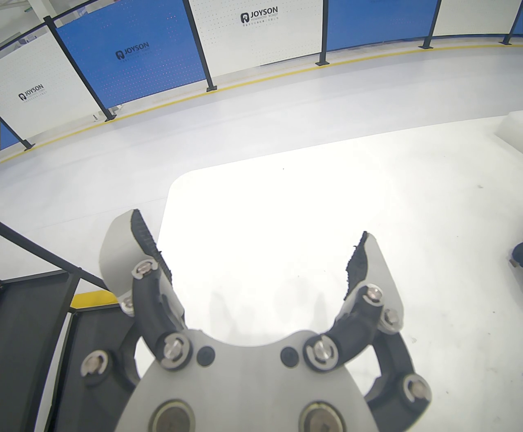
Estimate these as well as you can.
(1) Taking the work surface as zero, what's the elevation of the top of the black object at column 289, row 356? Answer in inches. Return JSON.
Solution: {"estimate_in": 6.6}
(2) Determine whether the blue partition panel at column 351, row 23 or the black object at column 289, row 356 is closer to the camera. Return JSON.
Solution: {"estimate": "black object"}
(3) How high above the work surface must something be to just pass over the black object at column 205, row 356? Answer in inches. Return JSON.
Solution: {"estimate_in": 6.9}
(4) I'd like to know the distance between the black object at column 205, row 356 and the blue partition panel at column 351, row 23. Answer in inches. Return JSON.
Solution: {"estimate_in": 128.4}
